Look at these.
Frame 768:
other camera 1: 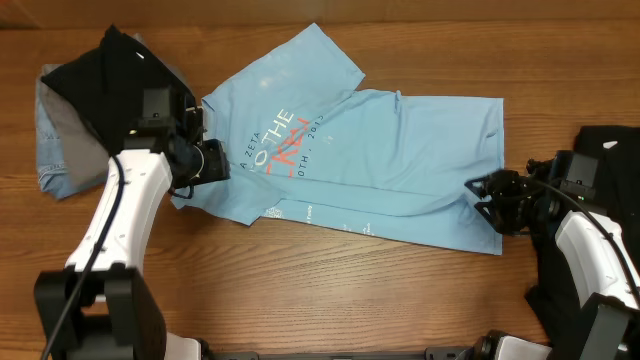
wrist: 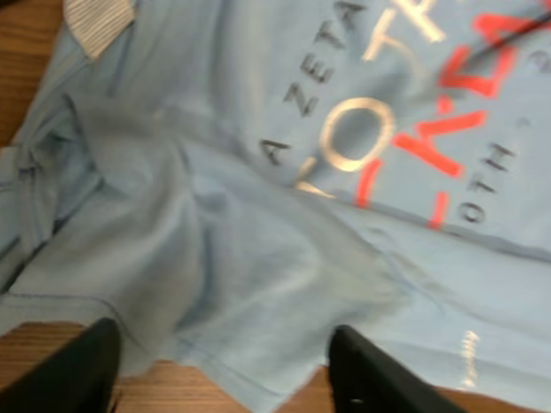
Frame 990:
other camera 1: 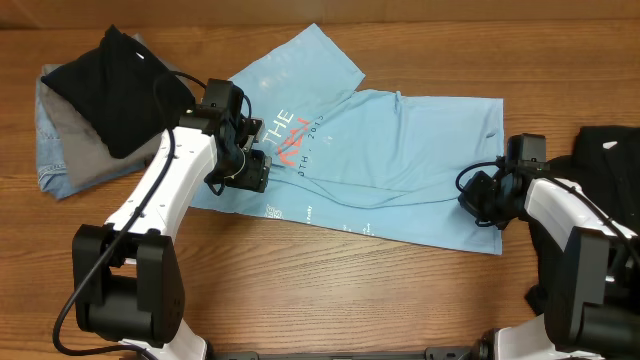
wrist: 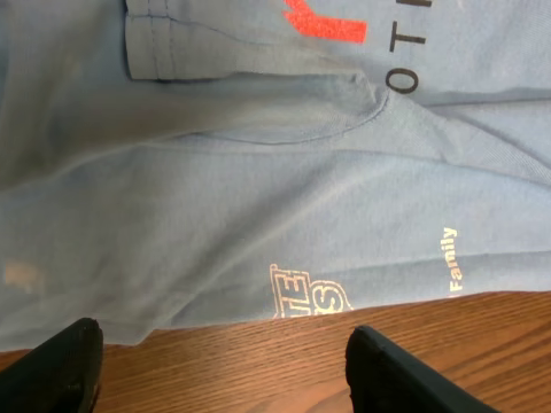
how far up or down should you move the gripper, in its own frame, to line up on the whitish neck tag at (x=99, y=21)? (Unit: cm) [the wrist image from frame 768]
Up 7.4 centimetres.
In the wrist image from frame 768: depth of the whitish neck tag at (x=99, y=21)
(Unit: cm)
16.0 centimetres.
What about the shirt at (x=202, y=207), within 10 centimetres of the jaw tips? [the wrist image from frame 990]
Yes.
